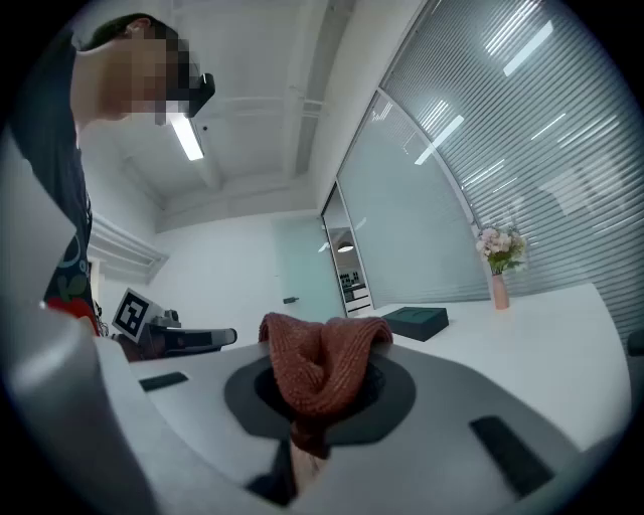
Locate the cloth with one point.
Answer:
(323, 367)

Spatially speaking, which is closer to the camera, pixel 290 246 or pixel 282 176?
pixel 290 246

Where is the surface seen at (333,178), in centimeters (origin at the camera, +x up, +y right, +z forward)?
(98.4, 11.1, 180.6)

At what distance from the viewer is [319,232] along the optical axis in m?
2.494

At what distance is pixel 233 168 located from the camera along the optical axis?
2.327 m

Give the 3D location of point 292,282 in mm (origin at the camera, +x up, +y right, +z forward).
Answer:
(-393, -482, 2193)

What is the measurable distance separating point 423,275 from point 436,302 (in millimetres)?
189

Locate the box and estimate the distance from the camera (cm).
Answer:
(415, 323), 43.6 cm

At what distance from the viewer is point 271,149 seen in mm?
2216

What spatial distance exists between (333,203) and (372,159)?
121.5cm

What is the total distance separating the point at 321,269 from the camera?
7.703 feet

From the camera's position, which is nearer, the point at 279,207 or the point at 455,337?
the point at 455,337

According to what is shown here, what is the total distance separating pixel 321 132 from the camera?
1.850 metres

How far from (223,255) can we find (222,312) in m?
0.833

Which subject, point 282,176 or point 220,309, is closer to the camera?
point 220,309

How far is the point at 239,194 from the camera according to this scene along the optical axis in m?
2.440

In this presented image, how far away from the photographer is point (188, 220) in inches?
82.24

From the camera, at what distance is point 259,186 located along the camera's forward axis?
2566 millimetres

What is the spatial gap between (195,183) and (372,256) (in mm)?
3271
